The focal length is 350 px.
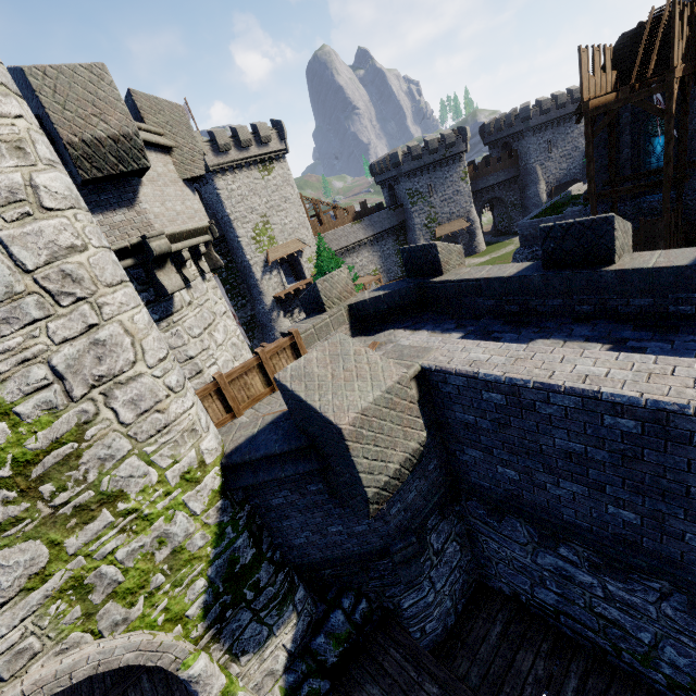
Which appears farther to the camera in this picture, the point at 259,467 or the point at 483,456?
the point at 483,456

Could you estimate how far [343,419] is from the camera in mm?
4211

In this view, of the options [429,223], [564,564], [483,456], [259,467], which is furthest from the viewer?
[429,223]

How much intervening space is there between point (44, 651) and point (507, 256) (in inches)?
2072

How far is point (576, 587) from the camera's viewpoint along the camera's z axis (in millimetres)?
6621

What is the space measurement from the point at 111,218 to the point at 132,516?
6235mm

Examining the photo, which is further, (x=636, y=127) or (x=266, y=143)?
(x=266, y=143)

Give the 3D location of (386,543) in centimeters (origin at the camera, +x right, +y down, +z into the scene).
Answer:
(66, 332, 592)

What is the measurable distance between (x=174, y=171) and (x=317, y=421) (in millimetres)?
8935

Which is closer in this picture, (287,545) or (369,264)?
(287,545)

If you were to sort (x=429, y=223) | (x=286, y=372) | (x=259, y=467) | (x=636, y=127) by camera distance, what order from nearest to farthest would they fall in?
(x=286, y=372), (x=259, y=467), (x=636, y=127), (x=429, y=223)

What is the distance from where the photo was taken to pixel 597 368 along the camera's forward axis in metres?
4.37

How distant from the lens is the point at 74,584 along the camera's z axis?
406 centimetres

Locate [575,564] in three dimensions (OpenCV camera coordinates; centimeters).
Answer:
(415, 395, 634)

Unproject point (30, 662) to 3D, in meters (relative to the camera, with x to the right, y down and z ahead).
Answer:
(-3.52, 3.50, 3.87)

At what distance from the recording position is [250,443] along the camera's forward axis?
537cm

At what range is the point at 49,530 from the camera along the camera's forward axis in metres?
3.86

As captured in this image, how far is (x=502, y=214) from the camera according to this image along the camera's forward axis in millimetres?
58062

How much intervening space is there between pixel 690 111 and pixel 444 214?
33566 mm

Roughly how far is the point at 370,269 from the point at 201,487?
4899 centimetres

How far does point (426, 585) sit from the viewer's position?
24.8ft

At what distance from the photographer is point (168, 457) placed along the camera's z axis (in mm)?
4598

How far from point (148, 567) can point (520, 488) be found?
5.55 metres
